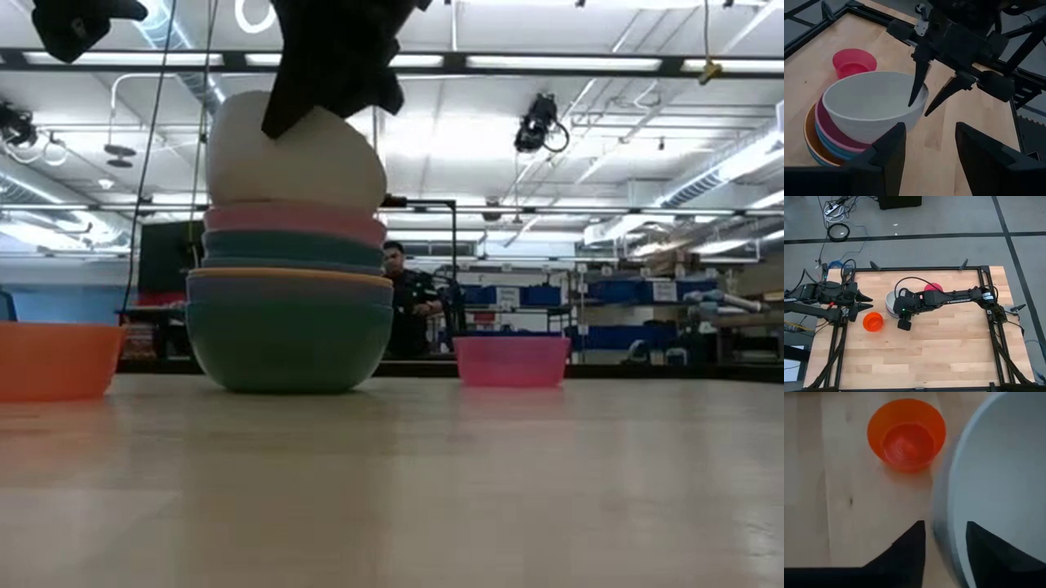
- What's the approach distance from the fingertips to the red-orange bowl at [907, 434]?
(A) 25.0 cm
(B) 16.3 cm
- (A) 25.0 cm
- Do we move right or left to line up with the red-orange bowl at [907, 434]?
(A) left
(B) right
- (A) left
